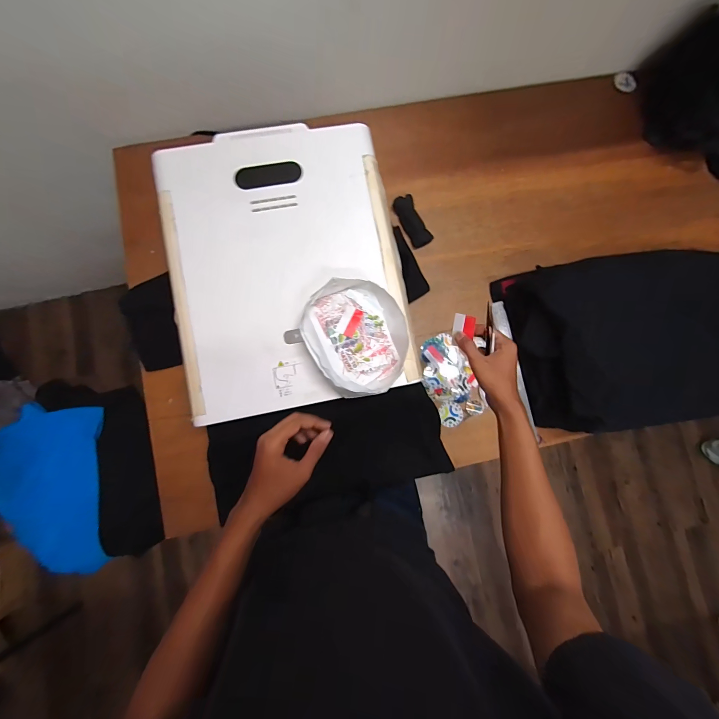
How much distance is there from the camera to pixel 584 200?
79.7cm

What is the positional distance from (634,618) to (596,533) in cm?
38.4

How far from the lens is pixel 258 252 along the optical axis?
58.1cm

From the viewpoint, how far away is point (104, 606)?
1.31m

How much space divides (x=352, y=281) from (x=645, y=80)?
3.380ft

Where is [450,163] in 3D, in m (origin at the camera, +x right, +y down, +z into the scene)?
(0.234, -0.503, 0.829)

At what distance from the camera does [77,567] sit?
81.4cm

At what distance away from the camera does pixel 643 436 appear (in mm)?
1576

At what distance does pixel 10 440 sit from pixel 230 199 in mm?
765

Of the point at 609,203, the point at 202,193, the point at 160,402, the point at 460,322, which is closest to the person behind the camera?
the point at 460,322

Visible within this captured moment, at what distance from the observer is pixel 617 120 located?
0.84 metres

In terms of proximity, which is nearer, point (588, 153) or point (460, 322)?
point (460, 322)

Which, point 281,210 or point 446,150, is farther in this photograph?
point 446,150

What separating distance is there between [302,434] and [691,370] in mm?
845

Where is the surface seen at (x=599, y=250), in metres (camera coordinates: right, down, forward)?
(0.579, -0.264, 0.780)

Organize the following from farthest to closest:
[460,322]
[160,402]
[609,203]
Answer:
[609,203] > [160,402] > [460,322]

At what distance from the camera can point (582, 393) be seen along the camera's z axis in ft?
2.08

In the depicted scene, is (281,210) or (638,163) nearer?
(281,210)

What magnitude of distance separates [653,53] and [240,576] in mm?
1450

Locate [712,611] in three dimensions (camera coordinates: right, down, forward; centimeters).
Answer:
(161.4, 115.5, 147.9)

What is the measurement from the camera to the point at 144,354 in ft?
2.23

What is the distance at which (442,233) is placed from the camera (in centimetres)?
78.0

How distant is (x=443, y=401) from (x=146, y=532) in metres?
0.89
